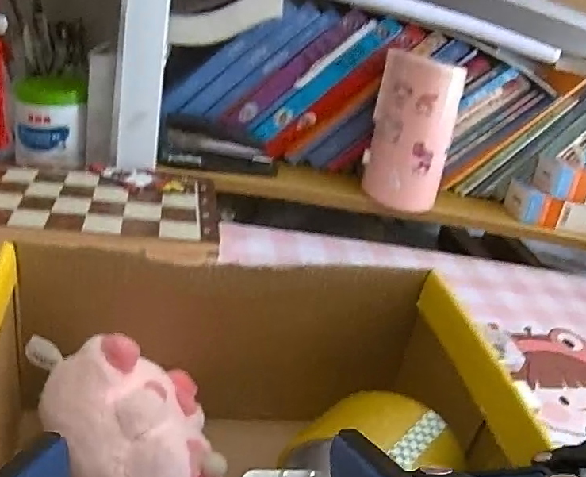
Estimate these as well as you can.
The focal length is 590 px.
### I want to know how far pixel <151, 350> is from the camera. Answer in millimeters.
about 311 millimeters

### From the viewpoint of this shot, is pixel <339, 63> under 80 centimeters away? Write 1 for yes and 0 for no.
1

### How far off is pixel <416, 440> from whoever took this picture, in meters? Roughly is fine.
about 0.25 meters

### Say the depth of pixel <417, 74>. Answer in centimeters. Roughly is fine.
about 57 centimeters

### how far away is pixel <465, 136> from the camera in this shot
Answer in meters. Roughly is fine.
about 0.69 meters

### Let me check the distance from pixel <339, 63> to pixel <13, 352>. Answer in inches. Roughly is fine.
about 19 inches

